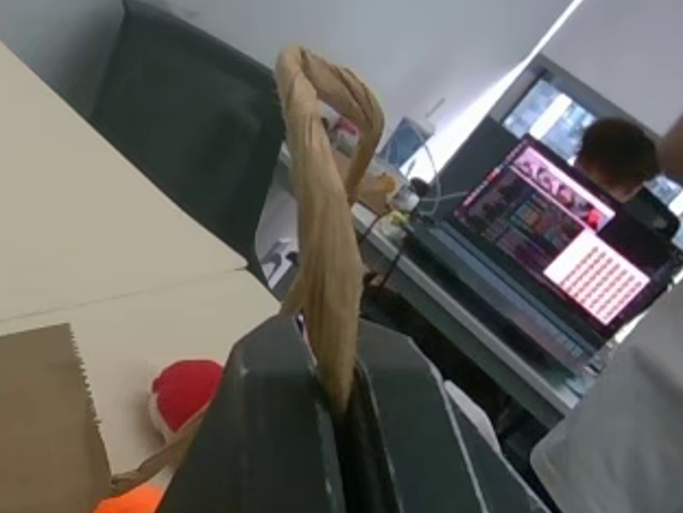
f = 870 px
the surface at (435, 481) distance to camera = 6 cm
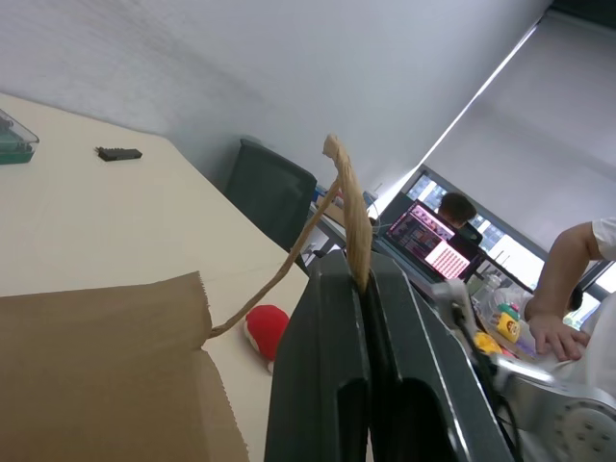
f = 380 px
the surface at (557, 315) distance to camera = 84 cm
